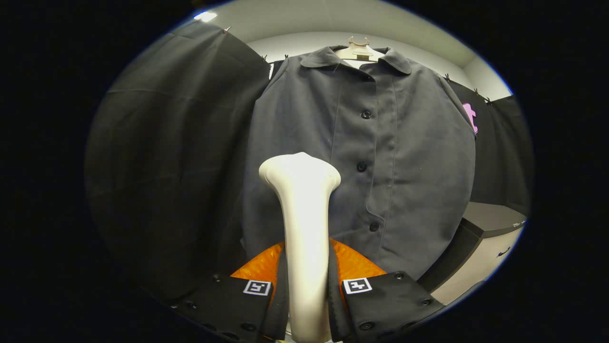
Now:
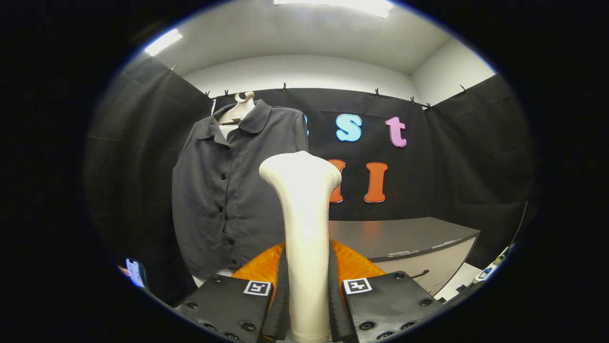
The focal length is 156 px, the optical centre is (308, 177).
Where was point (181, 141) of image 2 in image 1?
[239, 98]
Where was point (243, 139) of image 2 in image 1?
[387, 75]
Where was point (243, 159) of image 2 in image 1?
[398, 97]
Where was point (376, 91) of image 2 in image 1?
[446, 76]
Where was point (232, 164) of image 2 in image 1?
[380, 100]
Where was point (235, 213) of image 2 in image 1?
[389, 173]
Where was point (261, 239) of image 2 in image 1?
[421, 217]
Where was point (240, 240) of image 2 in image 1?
[389, 221]
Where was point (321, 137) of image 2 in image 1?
hidden
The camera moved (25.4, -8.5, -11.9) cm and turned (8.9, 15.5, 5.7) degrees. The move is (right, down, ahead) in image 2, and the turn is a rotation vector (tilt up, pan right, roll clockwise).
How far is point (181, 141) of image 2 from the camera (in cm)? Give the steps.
Same point in image 1: (239, 98)
Lens distortion: too large to triangulate
Estimated depth ~ 83.8 cm
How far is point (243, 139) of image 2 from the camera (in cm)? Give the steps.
Same point in image 1: (387, 75)
Lens distortion: too large to triangulate
Estimated depth ~ 40.4 cm
